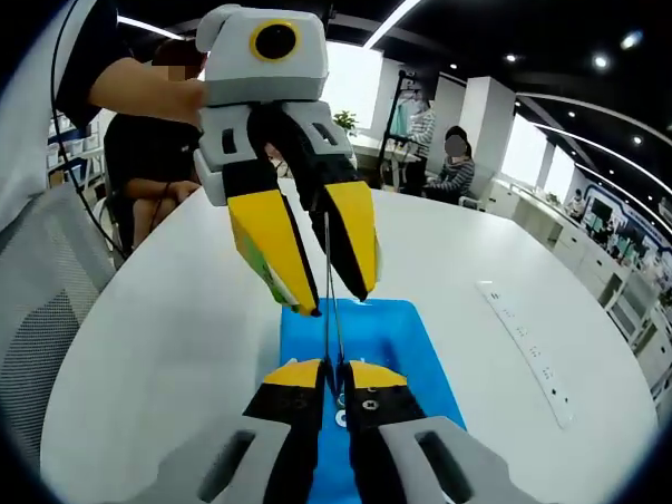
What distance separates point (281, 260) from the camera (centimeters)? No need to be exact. 8
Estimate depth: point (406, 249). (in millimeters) 413
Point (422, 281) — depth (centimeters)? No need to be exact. 34
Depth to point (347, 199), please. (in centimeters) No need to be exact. 10
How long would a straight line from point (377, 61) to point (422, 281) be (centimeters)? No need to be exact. 451
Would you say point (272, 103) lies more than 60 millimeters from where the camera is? Yes.
